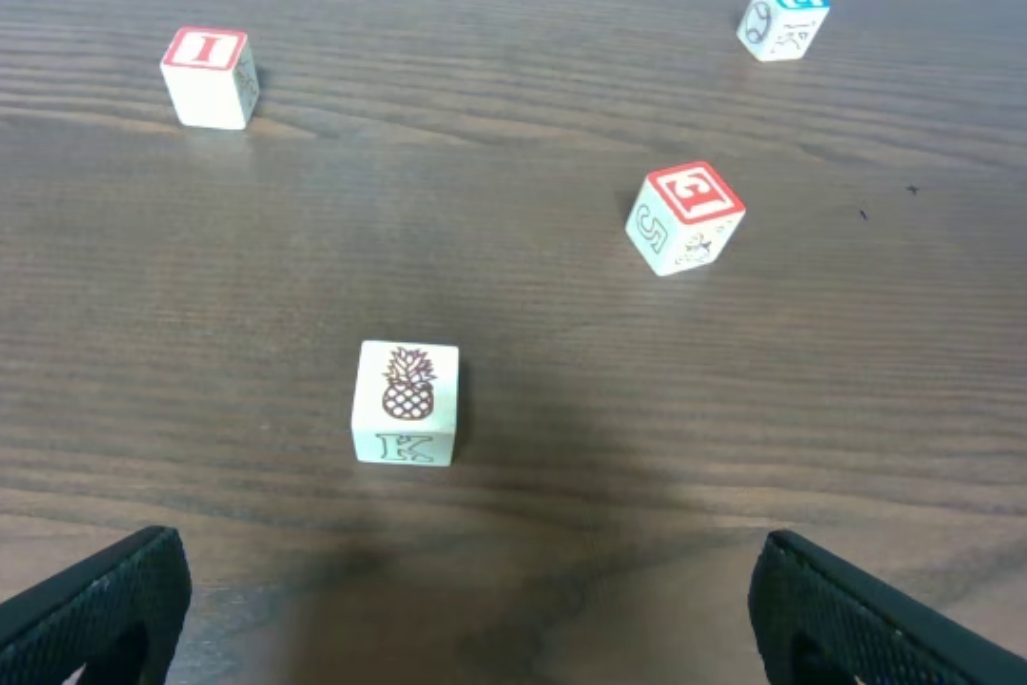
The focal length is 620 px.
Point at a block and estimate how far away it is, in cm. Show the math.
Position in the image: (208, 69)
Edge pixels: (164, 78), (255, 78)
Apparent span = 255 - 164 = 91 px
True span ~ 3.8 cm
Distance = focal length * true span / apparent span = 620 * 3.8 / 91 = 25.9 cm
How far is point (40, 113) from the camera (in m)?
0.28
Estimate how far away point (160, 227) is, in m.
0.25
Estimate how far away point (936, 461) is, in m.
0.22
